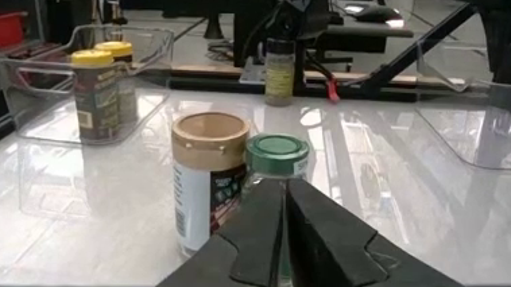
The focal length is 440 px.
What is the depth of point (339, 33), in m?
1.129
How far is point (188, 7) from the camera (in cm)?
114.2
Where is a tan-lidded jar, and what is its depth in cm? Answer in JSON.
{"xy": [208, 134], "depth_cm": 32.0}
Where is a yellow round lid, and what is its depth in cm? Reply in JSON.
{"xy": [85, 57], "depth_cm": 52.5}
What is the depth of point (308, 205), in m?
0.088
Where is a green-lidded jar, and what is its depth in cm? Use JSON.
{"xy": [277, 151], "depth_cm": 28.8}
